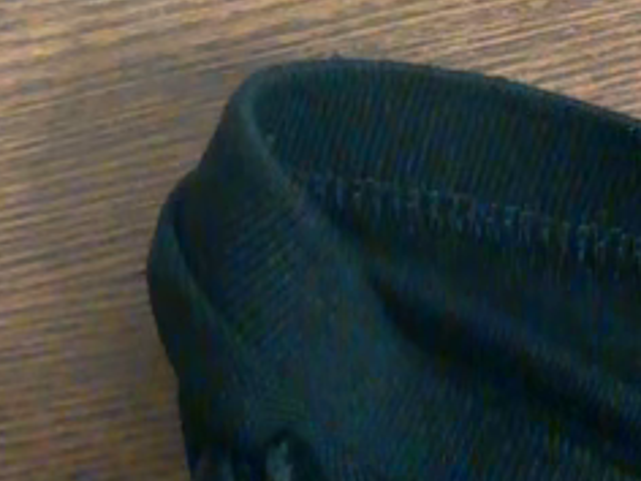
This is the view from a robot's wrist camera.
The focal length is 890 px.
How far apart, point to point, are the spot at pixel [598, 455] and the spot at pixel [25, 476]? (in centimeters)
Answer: 6.9
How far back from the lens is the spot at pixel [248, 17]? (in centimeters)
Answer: 12.6
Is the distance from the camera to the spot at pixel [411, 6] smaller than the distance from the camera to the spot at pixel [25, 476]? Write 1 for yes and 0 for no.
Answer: 0
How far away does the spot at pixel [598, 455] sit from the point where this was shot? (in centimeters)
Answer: 10.9
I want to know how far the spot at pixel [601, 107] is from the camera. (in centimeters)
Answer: 12.5
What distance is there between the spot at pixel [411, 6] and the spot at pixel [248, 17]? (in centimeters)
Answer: 2.4
